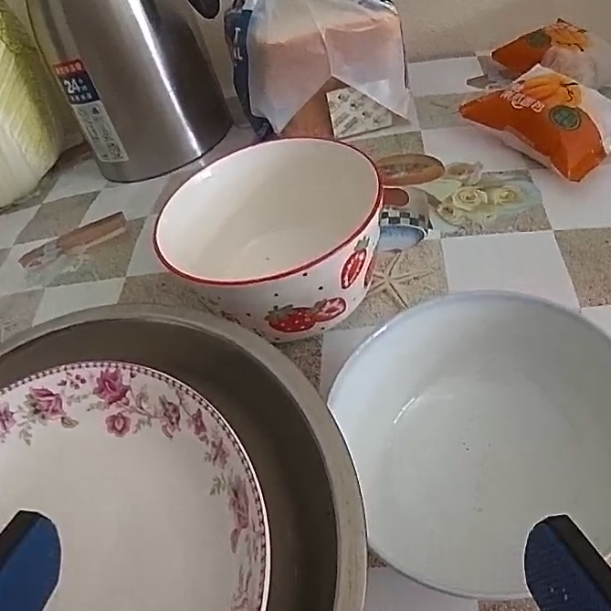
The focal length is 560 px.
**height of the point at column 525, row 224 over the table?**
Approx. 0 centimeters

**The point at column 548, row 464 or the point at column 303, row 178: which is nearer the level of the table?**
The point at column 548, row 464

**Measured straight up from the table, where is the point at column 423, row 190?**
Approx. 0 centimeters

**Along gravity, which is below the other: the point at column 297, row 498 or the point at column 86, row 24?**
The point at column 297, row 498

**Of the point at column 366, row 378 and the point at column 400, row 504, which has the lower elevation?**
The point at column 400, row 504

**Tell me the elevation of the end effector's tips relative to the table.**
Approx. 9 centimeters

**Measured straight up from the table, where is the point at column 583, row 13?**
Approx. 3 centimeters

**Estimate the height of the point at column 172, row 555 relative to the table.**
Approx. 3 centimeters

